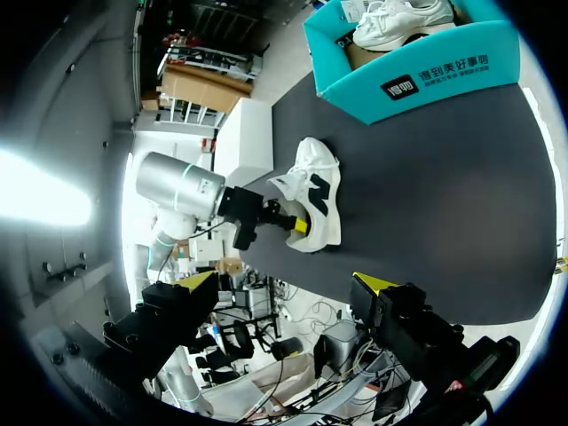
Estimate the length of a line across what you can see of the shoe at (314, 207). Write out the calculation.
True size ≈ 25.9 cm
Opposite edges: (297, 148), (325, 246)
Apparent size = √((325 - 297)² + (246 - 148)²) = 102 px
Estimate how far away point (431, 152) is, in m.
0.25
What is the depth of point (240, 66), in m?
2.62
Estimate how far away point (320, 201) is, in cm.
42.1
